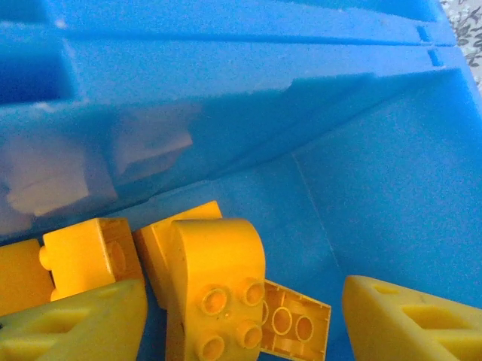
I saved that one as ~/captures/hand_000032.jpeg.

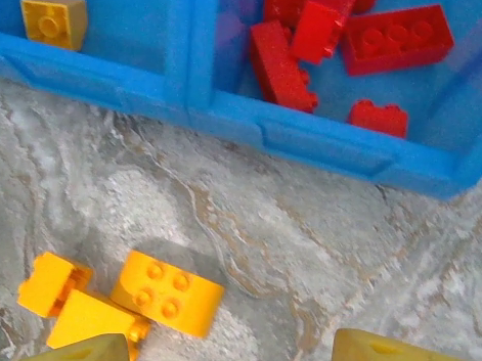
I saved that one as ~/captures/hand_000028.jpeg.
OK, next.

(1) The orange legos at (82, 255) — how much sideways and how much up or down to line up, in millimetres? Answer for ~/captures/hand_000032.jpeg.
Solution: The move is 54 mm to the left and 8 mm up.
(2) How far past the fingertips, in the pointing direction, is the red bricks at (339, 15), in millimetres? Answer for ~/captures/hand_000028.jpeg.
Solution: Roughly 171 mm ahead of the tips.
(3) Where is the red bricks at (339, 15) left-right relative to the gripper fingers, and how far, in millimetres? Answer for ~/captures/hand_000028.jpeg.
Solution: For the red bricks at (339, 15): 61 mm to the right.
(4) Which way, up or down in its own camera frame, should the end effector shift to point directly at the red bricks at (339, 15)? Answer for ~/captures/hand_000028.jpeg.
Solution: The gripper should go up.
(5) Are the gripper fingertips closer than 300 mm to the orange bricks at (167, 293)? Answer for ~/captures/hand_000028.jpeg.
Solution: yes
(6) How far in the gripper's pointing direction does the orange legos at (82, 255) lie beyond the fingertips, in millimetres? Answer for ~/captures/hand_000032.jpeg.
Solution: 8 mm from the fingertips.
